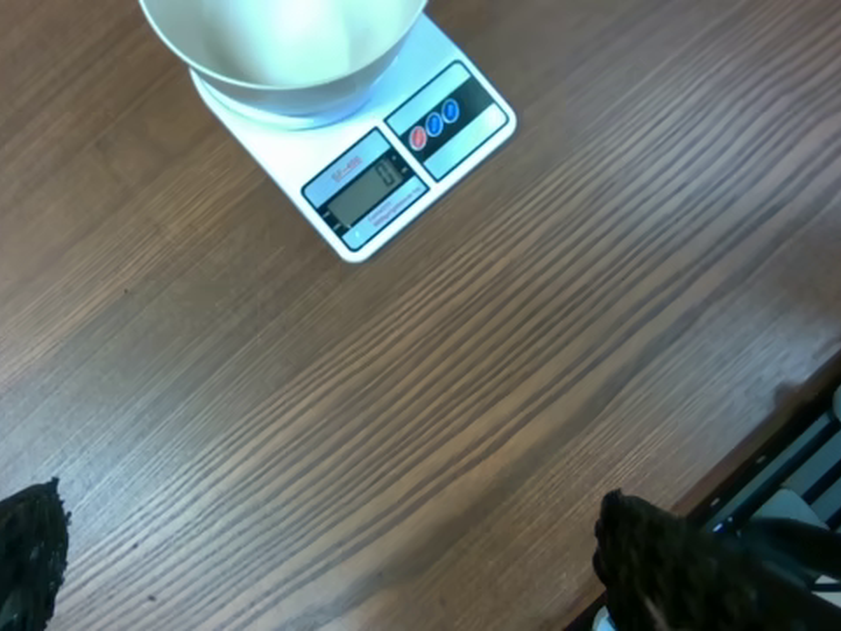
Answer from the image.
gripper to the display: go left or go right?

right

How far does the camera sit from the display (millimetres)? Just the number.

373

